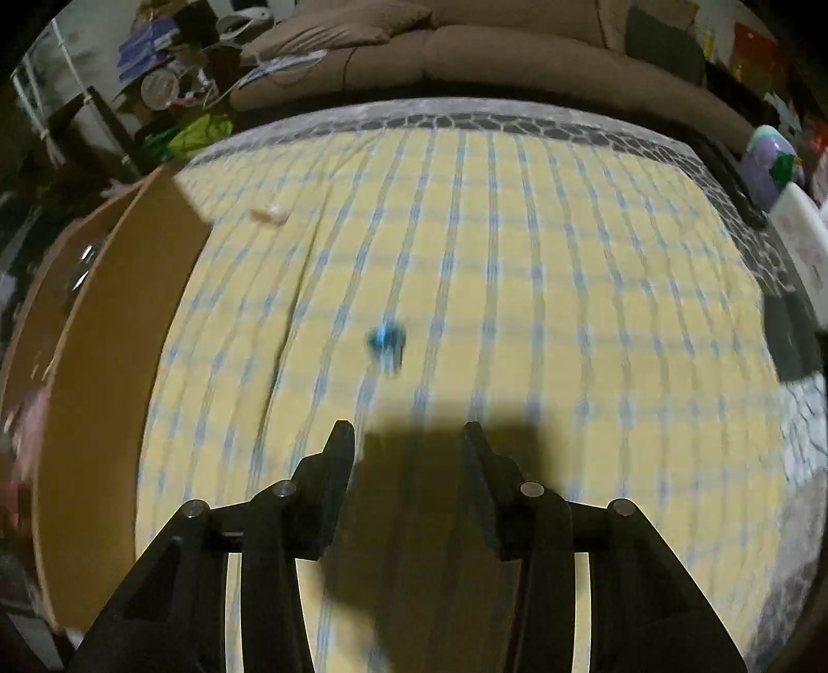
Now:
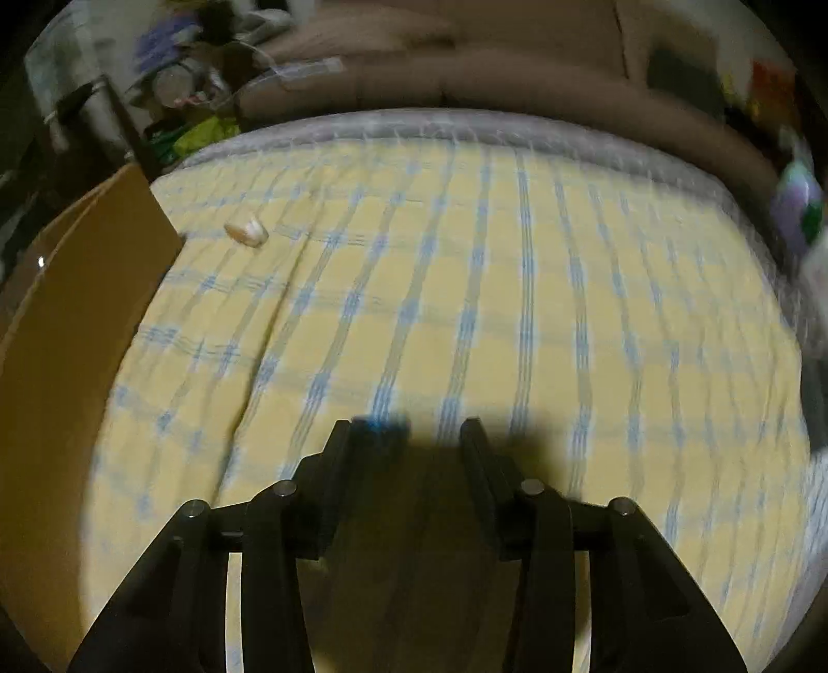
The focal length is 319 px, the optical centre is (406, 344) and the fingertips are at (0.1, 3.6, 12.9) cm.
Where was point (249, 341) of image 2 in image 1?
[282, 298]
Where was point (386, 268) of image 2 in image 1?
[385, 232]
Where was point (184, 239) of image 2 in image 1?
[211, 226]
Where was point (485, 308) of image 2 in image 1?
[459, 256]
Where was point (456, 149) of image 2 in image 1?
[436, 135]
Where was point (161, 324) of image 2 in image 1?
[198, 301]
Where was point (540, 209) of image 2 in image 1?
[505, 179]
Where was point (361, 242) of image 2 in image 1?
[364, 214]
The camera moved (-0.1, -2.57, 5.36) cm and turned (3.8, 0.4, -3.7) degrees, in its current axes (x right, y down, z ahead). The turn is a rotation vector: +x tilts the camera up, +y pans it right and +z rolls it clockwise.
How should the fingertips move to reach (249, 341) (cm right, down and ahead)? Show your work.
Match in image 1: (282, 298)
Lens distortion: too large to triangulate
Depth ≈ 15.2 cm
Right of the camera ≈ -8.2 cm
Down from the camera ≈ -0.1 cm
From the fingertips = (right, down, depth) − fingertips = (-8.2, -0.1, 15.2) − (0.1, 3.6, 12.9) = (-8.3, -3.7, 2.3) cm
If I closed now, would that point be between the fingertips? no
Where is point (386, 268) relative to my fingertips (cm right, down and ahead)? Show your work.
Match in image 1: (385, 232)
Lens distortion: too large to triangulate
Depth ≈ 17.1 cm
Right of the camera = (x − centre x) × depth / focal length = (386 − 406) × 17.1 / 319 = -1.1 cm
Down from the camera = (y − centre y) × depth / focal length = (268 − 344) × 17.1 / 319 = -4.1 cm
From the fingertips = (right, down, depth) − fingertips = (-1.1, -4.1, 17.1) − (0.1, 3.6, 12.9) = (-1.2, -7.7, 4.2) cm
If I closed now, would that point be between the fingertips? no
